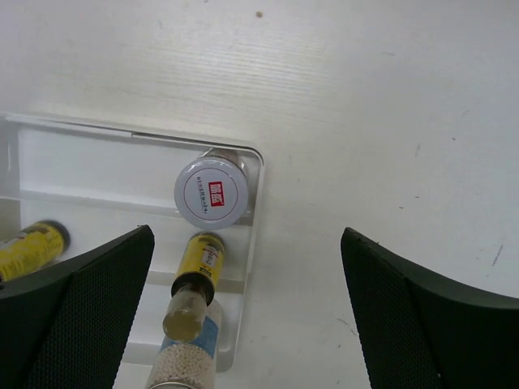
The white tray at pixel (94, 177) sits 27.0 cm from the gripper's fingertips.
The separation between the fingertips and the blue label measures 21.3 cm.
Projected onto the approach axis, the distance from the fingertips to the tiny dark yellow-labelled bottle at pixel (44, 241) comes to 8.8 cm.
The side offset from the fingertips to the tiny dark yellow-labelled bottle at pixel (44, 241) works out to 21.7 cm left.
